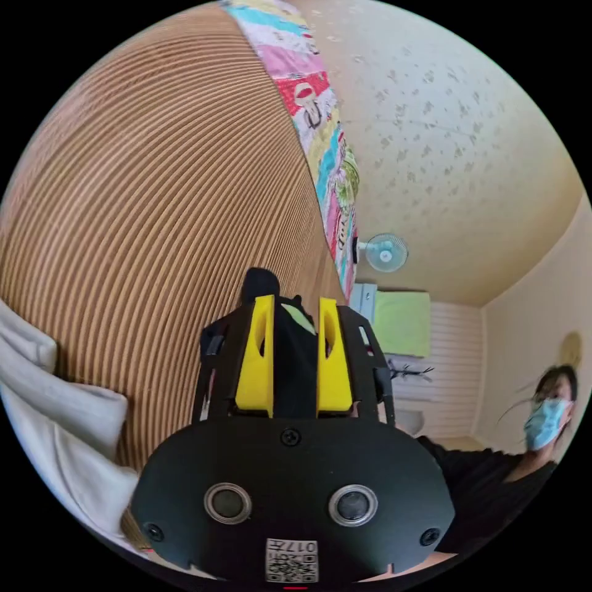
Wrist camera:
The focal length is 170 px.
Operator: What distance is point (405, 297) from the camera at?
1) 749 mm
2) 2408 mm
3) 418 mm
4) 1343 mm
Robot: 2) 2408 mm
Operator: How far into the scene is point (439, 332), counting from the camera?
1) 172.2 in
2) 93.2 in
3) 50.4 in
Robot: 2) 93.2 in
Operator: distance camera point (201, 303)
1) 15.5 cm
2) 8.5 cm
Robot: 1) 15.5 cm
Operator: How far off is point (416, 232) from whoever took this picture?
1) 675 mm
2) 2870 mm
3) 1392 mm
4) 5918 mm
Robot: 3) 1392 mm
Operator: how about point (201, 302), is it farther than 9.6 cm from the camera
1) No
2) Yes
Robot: 2) Yes
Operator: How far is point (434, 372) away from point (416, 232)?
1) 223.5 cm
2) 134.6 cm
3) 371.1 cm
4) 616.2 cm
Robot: 1) 223.5 cm
